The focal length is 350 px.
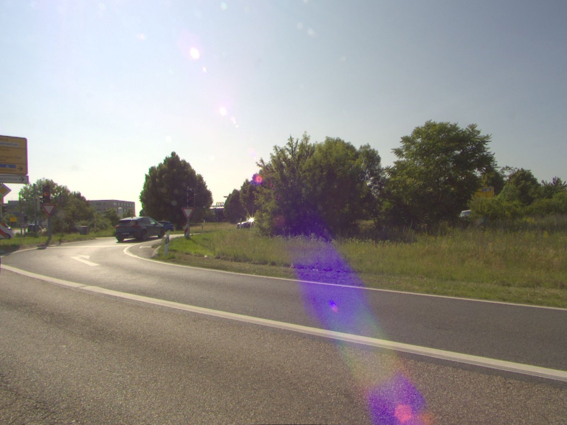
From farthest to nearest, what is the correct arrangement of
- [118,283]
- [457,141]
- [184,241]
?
[457,141] → [184,241] → [118,283]

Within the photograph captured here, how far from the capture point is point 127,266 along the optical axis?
11.7 m

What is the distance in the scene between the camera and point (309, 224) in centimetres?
2255

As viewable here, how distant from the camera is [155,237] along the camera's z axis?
2496cm

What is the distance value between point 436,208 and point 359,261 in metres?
19.8

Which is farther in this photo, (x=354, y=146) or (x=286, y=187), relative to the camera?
(x=354, y=146)

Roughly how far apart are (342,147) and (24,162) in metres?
20.1

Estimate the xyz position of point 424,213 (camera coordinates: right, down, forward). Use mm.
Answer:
(11790, 104, 28950)

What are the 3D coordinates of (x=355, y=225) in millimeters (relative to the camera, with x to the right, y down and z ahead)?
(5080, 881, 24262)

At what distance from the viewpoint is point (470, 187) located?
28688mm

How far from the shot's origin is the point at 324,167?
22.7 meters

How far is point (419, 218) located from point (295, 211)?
1034 centimetres

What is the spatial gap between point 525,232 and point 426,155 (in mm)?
11130

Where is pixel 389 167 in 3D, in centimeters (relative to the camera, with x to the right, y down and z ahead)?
(1099, -451, 3602)

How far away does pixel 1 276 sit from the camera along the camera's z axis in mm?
9764

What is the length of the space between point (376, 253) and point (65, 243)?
18.9 metres

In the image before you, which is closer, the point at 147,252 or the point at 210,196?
the point at 147,252

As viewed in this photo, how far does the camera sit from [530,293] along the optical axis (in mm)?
7070

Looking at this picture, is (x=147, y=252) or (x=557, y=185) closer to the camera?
(x=147, y=252)

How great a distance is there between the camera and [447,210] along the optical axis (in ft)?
97.2

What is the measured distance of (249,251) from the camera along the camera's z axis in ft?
51.3

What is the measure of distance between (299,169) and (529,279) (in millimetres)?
17821

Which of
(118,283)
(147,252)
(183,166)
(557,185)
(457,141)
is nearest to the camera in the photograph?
(118,283)
